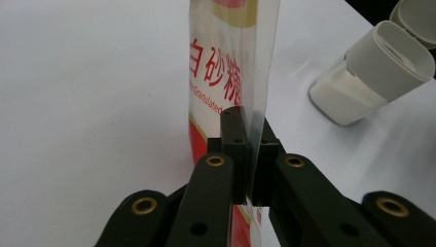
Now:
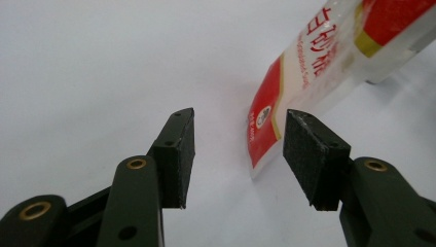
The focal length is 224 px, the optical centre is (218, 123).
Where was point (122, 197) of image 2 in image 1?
on the gripper
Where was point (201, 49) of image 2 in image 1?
[128, 100]
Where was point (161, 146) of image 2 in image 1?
on the gripper
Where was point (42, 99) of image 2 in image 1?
out of view
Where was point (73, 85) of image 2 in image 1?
out of view
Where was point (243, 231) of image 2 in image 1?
out of view
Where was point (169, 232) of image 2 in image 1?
out of view
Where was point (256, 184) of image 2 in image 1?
out of view
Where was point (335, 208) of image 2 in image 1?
on the gripper
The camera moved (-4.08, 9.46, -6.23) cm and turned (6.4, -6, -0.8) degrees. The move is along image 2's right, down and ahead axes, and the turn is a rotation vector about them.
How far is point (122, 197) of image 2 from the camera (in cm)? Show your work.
Same point in image 1: it moves with the camera, so can't triangulate
Estimated depth ≈ 5.9 cm
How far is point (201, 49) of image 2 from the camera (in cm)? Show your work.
Same point in image 1: (128, 100)
Lens distortion: small
Without the rotation = (128, 100) rotated by (-6.4, 6, 0.8) degrees = (155, 124)
Disparity in y = 124 - 49 = 75 px
Pixels from centre = 124 - 123 = 1 px
Depth = (focal length * move down - pixels from centre * move ahead) / disparity = (224 * 9.46 - 1 * (-6.23)) / 75 = (2119.04 - (-6.23)) / 75 = 2125.27 / 75 = 28.3 cm
